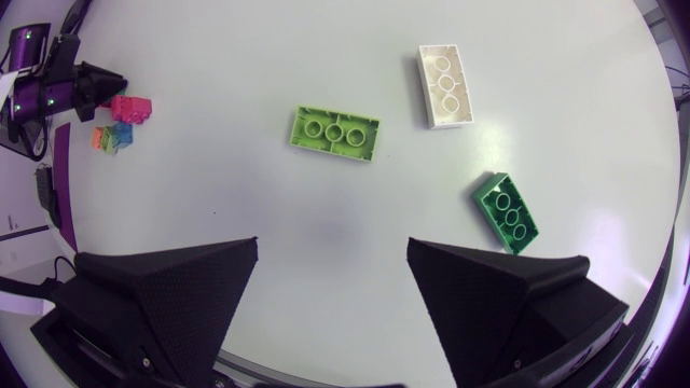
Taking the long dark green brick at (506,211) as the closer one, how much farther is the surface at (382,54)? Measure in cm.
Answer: The range offset of the surface at (382,54) beyond the long dark green brick at (506,211) is 2.8 cm.
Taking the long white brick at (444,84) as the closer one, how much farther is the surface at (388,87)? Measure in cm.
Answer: The range offset of the surface at (388,87) beyond the long white brick at (444,84) is 2.8 cm.
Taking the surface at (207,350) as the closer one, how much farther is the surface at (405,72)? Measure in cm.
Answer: The range offset of the surface at (405,72) beyond the surface at (207,350) is 11.7 cm.
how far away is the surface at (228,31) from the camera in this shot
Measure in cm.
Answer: Measured from the camera, the surface at (228,31) is 20.9 cm away.
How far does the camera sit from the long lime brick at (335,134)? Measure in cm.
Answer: The long lime brick at (335,134) sits 18.1 cm from the camera.
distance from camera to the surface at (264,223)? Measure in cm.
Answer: The range from the camera to the surface at (264,223) is 21.4 cm.
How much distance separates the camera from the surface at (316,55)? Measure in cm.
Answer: The camera's distance to the surface at (316,55) comes out to 19.3 cm.
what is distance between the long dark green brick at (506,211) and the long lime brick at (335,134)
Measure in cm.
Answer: The real-world distance between the long dark green brick at (506,211) and the long lime brick at (335,134) is approximately 14.5 cm.
